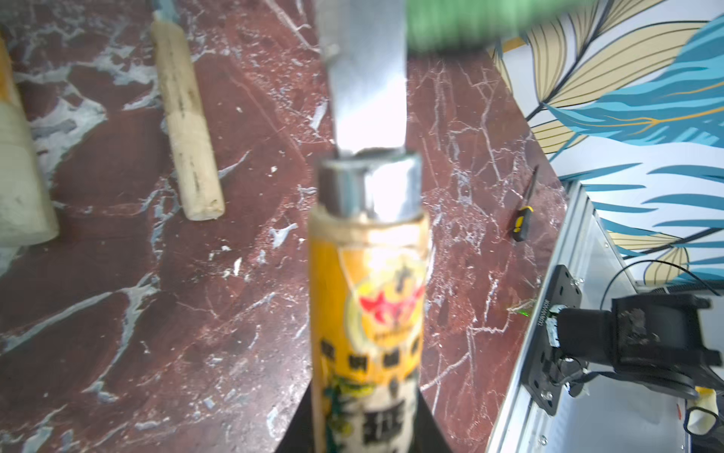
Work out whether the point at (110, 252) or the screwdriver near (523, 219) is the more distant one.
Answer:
The screwdriver near (523, 219) lies farther out.
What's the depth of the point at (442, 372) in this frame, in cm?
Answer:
Somewhere near 26.4 centimeters.
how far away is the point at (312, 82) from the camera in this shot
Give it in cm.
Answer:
24.5 centimeters.
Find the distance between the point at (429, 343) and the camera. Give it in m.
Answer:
Close to 0.262 meters.
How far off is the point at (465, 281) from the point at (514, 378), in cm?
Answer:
I get 13.6 centimeters.
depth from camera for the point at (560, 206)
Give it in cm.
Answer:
The point at (560, 206) sits about 46.5 centimeters away.
